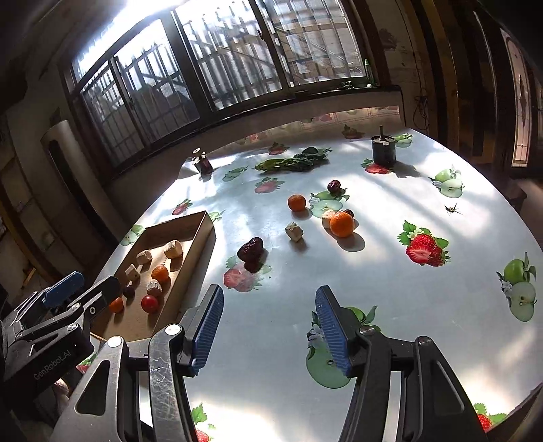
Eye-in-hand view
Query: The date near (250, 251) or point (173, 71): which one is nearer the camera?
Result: date near (250, 251)
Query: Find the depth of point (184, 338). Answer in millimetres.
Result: 70
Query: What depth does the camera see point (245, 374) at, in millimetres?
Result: 186
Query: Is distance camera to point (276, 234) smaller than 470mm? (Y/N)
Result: Y.
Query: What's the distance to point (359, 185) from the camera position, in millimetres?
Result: 379
